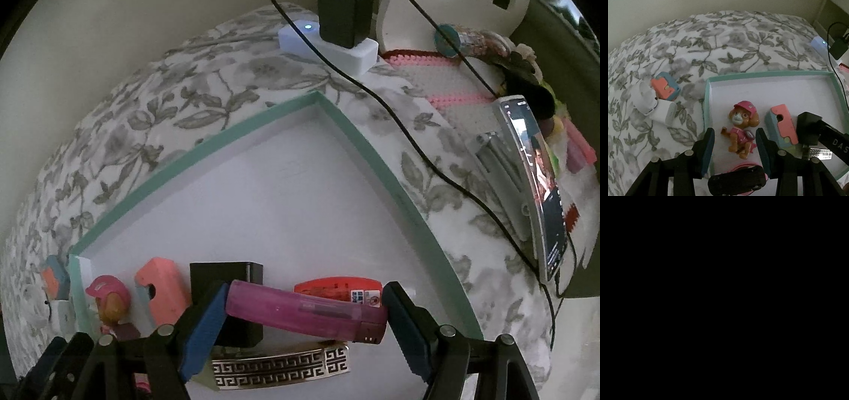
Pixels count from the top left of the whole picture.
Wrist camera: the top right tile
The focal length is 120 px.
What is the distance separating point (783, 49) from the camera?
0.263 m

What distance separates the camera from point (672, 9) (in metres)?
0.342

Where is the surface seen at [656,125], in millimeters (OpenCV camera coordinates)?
(-143, 53, 195)

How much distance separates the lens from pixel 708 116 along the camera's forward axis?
0.577 ft

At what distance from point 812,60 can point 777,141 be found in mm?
253

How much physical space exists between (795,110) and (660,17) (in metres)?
0.595

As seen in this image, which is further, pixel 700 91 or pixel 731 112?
pixel 700 91

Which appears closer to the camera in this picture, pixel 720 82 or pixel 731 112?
pixel 731 112

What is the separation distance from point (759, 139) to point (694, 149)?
57 millimetres

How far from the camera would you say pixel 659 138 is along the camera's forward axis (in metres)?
0.185

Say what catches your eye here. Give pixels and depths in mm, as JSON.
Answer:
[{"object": "floral bed", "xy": [696, 42], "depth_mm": 276}]

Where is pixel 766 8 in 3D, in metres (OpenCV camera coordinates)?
(0.156, -0.385, 0.371)

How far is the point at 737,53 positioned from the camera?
25.3 cm

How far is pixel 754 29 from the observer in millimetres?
298

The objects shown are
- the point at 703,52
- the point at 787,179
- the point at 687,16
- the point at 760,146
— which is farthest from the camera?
the point at 687,16

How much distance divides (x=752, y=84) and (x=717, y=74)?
0.239ft

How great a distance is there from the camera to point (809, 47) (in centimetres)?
27.1

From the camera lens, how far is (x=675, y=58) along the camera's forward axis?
24.2 centimetres
